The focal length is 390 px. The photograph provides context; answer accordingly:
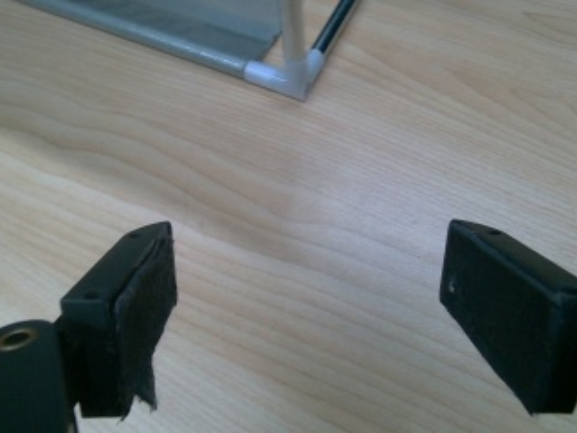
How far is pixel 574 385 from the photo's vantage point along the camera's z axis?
0.07 m

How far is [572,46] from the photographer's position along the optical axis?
0.706 ft

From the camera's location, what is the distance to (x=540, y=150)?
7.56 inches

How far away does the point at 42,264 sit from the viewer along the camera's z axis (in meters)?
0.18

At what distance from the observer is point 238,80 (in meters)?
0.22

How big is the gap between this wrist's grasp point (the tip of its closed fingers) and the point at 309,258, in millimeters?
66

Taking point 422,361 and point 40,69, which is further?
point 40,69

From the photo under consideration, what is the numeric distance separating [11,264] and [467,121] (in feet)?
0.77

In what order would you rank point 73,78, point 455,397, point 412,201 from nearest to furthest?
1. point 455,397
2. point 412,201
3. point 73,78

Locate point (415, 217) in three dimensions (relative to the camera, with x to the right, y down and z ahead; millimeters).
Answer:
(58, 0, 182)

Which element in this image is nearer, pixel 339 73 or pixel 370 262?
pixel 370 262

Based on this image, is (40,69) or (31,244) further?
(40,69)

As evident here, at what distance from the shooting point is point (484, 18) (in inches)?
8.90

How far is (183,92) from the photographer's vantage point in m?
0.22

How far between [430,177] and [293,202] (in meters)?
0.07

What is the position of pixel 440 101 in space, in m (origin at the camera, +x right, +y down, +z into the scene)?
(0.079, -0.059, 0.206)

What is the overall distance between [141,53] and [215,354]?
180 millimetres

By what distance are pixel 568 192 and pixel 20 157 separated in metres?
0.28

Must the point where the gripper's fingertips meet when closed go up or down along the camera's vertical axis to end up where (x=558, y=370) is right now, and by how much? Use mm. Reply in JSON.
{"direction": "down", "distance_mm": 20}

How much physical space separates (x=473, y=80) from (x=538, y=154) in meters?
0.05

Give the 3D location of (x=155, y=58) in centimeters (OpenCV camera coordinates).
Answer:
(-7.9, -9.4, 22.9)

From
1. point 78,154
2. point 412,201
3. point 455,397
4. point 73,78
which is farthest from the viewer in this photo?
point 73,78

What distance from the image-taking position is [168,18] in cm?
23.8

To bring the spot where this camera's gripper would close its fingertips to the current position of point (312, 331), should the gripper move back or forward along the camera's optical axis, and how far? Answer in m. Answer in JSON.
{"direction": "forward", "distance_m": 0.052}

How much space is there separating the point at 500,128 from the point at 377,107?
61 mm

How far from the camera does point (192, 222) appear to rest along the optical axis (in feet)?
0.61

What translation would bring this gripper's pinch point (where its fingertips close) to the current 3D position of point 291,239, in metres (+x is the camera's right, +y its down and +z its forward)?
(-0.004, 0.004, 0.068)
